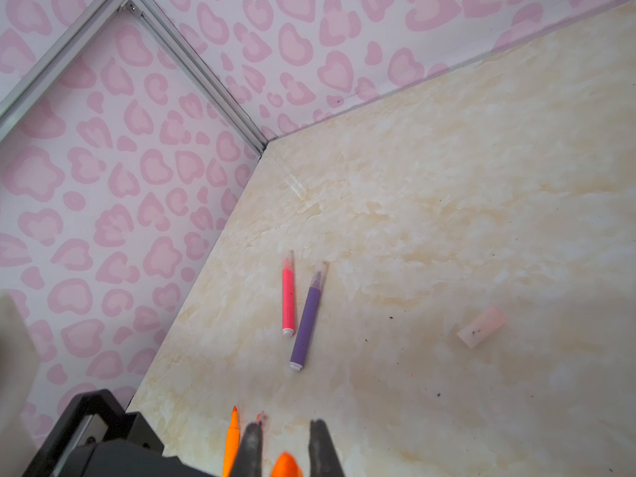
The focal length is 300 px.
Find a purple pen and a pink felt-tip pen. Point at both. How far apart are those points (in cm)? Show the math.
Purple pen: pixel (313, 297), depth: about 38.5 cm
Pink felt-tip pen: pixel (289, 253), depth: about 47.9 cm
Gap in the image plane: about 6.2 cm
Depth gap = 47.9 - 38.5 = 9.4 cm
Total distance = sqrt(gap in the image plane^2 + depth gap^2) = sqrt(6.2^2 + 9.4^2) = 11.3 cm
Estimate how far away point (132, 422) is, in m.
0.139
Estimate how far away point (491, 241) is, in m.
0.286
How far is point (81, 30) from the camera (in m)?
0.543
